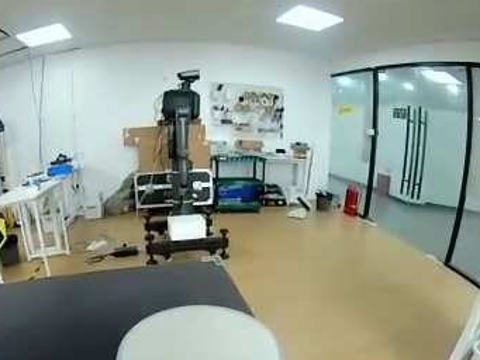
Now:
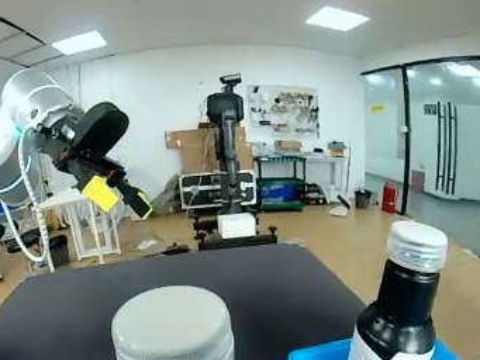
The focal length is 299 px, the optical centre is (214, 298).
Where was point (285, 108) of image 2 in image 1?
[248, 108]
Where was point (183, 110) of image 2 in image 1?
[145, 106]
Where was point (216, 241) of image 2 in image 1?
[164, 243]
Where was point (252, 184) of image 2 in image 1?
[209, 184]
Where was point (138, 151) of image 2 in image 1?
[96, 148]
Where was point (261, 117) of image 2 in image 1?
[223, 115]
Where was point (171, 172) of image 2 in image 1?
[127, 170]
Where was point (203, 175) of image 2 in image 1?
[155, 173]
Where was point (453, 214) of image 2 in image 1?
[418, 219]
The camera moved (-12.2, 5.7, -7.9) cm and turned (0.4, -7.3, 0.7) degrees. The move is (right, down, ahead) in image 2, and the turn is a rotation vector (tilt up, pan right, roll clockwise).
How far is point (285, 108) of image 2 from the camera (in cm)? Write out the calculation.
Same point in image 1: (248, 108)
Lens distortion: too large to triangulate
Depth by eye ≈ 369.3 cm
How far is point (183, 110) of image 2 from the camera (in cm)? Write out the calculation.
Same point in image 1: (145, 106)
Lens distortion: too large to triangulate
Depth by eye ≈ 355.3 cm
